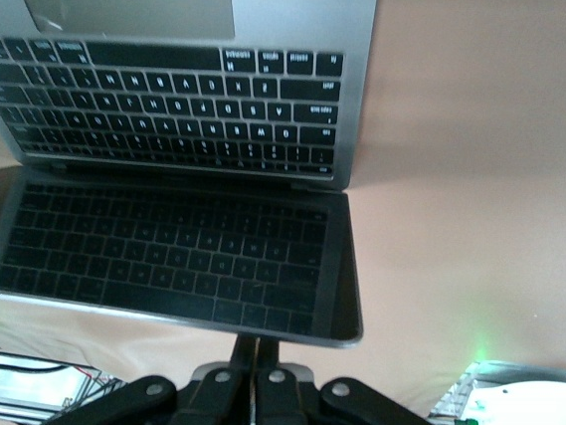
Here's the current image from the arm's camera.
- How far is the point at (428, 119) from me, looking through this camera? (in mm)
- roughly 273 millimeters
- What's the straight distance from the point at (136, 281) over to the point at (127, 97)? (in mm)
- roughly 140 millimeters
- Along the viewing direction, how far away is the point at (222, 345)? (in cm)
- roughly 58.5 centimeters
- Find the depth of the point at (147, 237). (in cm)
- roughly 26.1 centimeters
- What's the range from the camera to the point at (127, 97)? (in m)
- roughly 0.283 meters
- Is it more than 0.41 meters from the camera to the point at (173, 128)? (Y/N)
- N
